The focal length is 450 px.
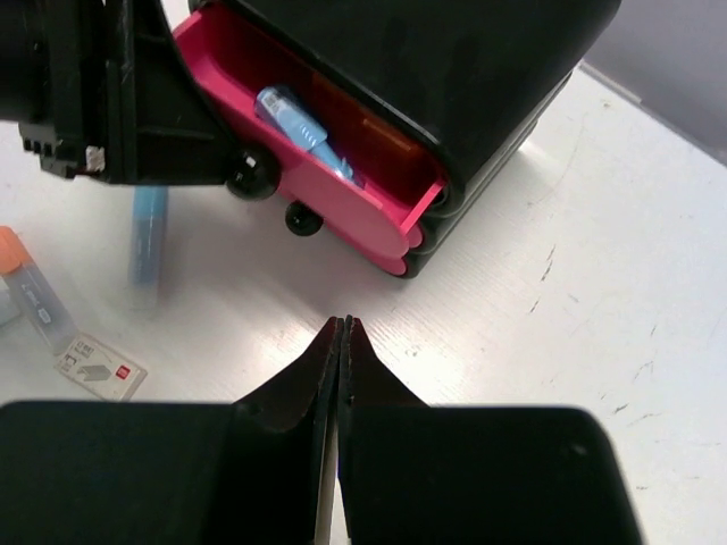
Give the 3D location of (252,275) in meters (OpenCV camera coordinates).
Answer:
(-0.093, -0.003, 0.371)

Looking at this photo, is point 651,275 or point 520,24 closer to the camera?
point 520,24

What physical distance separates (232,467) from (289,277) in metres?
0.344

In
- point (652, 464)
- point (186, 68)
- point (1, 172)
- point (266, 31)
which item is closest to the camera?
point (186, 68)

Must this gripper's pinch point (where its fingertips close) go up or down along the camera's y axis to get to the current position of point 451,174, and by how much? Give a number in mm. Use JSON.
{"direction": "up", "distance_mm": 70}

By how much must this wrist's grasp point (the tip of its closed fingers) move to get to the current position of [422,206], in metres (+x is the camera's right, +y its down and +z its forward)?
(0.036, -0.054, 0.079)

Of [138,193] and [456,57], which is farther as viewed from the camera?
[138,193]

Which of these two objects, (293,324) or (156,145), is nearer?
(156,145)

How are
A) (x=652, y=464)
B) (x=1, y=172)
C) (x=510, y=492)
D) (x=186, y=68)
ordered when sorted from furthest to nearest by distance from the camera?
(x=1, y=172) → (x=652, y=464) → (x=186, y=68) → (x=510, y=492)

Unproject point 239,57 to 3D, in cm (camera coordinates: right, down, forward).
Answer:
(-7.6, -13.5, 26.9)

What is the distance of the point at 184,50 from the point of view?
0.263 meters

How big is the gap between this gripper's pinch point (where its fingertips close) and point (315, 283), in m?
0.228

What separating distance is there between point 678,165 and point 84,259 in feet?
1.858

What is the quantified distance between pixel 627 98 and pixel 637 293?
22.7 centimetres

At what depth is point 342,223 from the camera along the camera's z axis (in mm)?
271

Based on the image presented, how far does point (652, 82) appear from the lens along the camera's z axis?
0.476 m

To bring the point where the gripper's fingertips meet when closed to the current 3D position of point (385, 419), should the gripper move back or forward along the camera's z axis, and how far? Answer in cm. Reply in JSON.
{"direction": "back", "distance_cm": 11.6}

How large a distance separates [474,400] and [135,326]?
0.275 metres

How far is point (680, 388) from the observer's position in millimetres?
374

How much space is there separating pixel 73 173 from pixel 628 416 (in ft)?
1.366

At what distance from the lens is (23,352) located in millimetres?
336

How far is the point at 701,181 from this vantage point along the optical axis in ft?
1.459

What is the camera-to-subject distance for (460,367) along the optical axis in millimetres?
363

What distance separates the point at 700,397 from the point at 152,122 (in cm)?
45.3

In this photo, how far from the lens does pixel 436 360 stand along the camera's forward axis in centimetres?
36.3

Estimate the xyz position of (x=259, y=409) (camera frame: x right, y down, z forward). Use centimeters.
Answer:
(-1.8, 2.2, 7.5)

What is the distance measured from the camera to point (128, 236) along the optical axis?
0.373 meters
